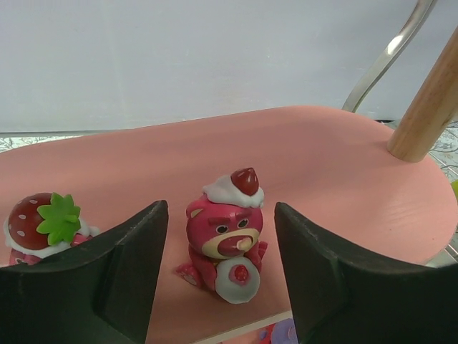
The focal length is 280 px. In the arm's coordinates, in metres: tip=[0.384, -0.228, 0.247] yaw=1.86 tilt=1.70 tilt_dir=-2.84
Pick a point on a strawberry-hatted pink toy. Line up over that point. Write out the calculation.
Strawberry-hatted pink toy: at (225, 218)
Going straight down, the gripper lands at: (220, 208)
Offset right in the image: about 0.001 m
Offset up in the image: about -0.021 m
Image right, in the arm's axes = (cos(yaw), sin(yaw)) = (cos(1.86), sin(1.86)) = (-0.285, 0.958)
Image up, in the arm's axes = (-sin(yaw), cos(yaw)) = (-0.958, -0.285)
Move = offset right * image right + offset up * image up = 0.001 * (-0.285, 0.958) + (-0.021) * (-0.958, -0.285) = (0.020, 0.007) m
Target = tip + move = (0.384, -0.228) + (0.020, 0.007) = (0.404, -0.221) m
Distance to move = sqrt(0.020^2 + 0.007^2) = 0.021 m
Lined up before moving (within 0.02 m)? 0.021 >= 0.02, so no
